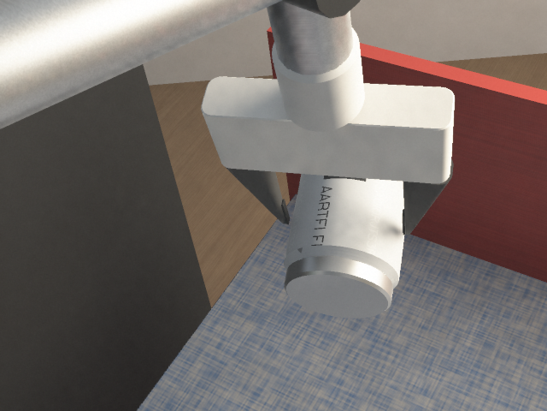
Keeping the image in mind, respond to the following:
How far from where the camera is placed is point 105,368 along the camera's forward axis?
130.1 centimetres

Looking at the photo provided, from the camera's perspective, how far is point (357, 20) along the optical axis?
98.75 inches

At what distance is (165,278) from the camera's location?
1.376 metres

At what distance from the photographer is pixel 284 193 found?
2.305m

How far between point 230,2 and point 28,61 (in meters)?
0.094

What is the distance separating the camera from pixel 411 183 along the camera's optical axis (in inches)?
20.25

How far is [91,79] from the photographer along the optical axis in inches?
11.45

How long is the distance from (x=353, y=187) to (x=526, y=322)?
0.456m

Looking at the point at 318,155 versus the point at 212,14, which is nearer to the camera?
the point at 212,14

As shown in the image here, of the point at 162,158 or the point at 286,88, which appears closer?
the point at 286,88

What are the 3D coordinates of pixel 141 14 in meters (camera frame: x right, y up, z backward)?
(-0.048, 0.069, -0.295)

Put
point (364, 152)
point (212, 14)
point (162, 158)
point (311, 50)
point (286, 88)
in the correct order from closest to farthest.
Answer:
point (212, 14), point (311, 50), point (286, 88), point (364, 152), point (162, 158)

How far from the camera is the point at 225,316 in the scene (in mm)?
997

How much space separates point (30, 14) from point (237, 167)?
0.269 m

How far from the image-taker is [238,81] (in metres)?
0.494

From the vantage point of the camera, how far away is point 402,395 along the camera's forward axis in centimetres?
90.0

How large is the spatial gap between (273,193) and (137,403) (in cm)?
96.0

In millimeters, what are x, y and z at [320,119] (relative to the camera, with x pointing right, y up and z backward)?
(26, 48, -452)

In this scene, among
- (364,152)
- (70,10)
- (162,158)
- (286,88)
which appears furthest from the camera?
(162,158)

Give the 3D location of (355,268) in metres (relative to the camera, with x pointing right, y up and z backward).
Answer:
(0.057, -0.043, -0.560)

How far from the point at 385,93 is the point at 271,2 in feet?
0.450

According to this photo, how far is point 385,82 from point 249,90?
429mm
